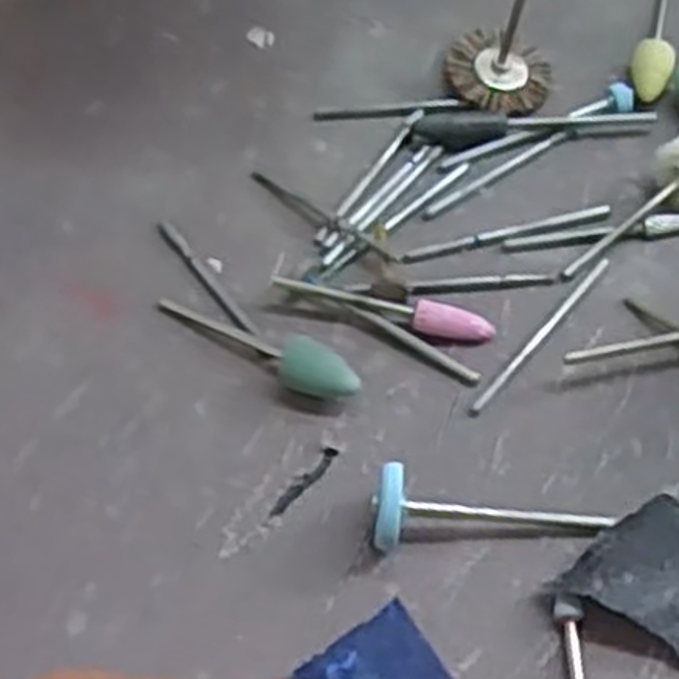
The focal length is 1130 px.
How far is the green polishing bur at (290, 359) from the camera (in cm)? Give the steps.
Edges: (159, 300), (358, 391)
Real span ~ 4.2 cm
Apparent span = sqrt((358 - 159)**2 + (391 - 300)**2) = 219 px
Distance from the camera = focal length * real span / apparent span = 1130 * 4.2 / 219 = 21.7 cm
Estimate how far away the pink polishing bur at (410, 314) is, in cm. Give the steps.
Edges: (272, 278), (495, 334)
Real span ~ 4.5 cm
Apparent span = sqrt((495 - 272)**2 + (334 - 278)**2) = 230 px
Distance from the camera = focal length * real span / apparent span = 1130 * 4.5 / 230 = 22.1 cm
